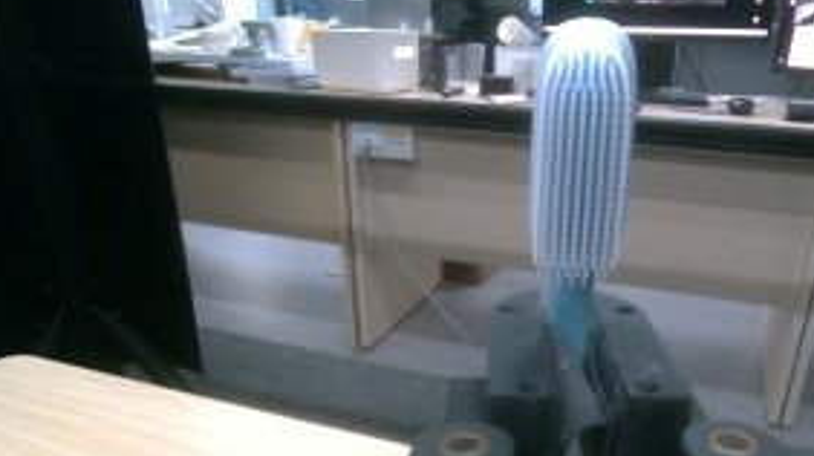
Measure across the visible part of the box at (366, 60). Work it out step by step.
Physical size: about 25.0 cm
Edge pixels: (313, 60), (417, 60)
Size in the image = 417 - 313 = 104 px
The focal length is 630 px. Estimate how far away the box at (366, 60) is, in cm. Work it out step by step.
Depth = focal length * physical size / size in the image = 630 * 25.0 / 104 = 151.4 cm
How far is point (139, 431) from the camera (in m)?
0.475
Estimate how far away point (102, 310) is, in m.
1.374
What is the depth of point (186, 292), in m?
1.317
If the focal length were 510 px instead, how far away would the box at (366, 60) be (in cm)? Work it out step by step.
Depth = focal length * physical size / size in the image = 510 * 25.0 / 104 = 122.6 cm
